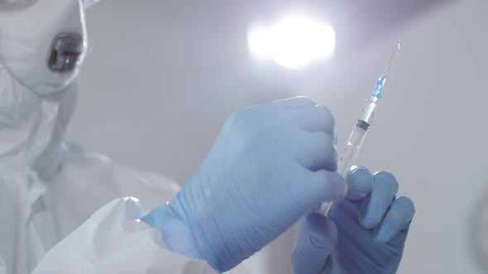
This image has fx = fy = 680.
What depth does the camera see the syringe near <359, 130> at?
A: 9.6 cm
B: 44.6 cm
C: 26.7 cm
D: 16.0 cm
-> B
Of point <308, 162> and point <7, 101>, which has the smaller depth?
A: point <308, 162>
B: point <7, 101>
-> A
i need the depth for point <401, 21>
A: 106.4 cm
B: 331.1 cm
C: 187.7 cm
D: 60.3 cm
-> D
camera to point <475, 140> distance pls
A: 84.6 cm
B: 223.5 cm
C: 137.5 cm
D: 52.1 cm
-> D
